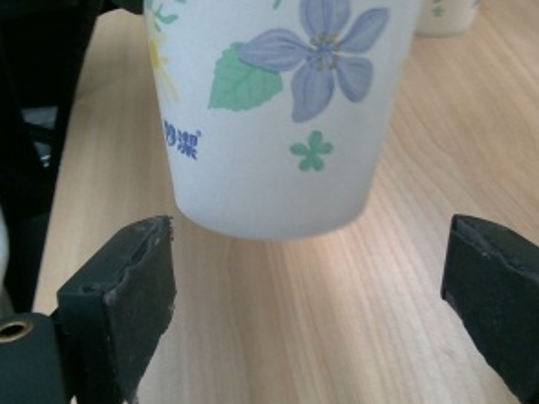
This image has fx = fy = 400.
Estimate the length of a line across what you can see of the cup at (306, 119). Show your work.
Actual size ≈ 4.8 cm
Opposite edges: (163, 119), (388, 119)
Apparent size = 388 - 163 = 225 px
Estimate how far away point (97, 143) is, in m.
0.300
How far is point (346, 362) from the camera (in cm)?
18.0
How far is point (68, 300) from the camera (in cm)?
6.4
